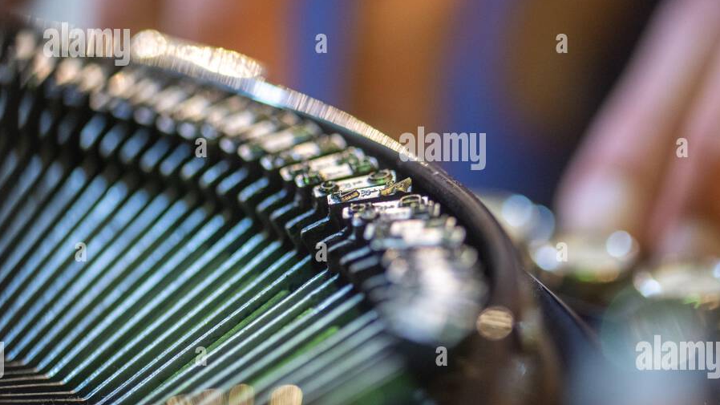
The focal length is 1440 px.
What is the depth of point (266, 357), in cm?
15.5
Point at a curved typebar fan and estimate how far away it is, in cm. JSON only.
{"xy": [224, 274], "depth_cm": 17.0}
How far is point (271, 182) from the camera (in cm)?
17.6
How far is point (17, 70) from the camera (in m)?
0.199
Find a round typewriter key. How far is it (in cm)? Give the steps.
Position in the image: (585, 263)
Edge pixels: (533, 265), (637, 261)
Size in the image = √((637 - 533)² + (265 - 261)²) = 104 px
True size ≈ 1.5 cm
Depth = focal length × true size / size in the image = 1440 × 1.5 / 104 = 20.8 cm
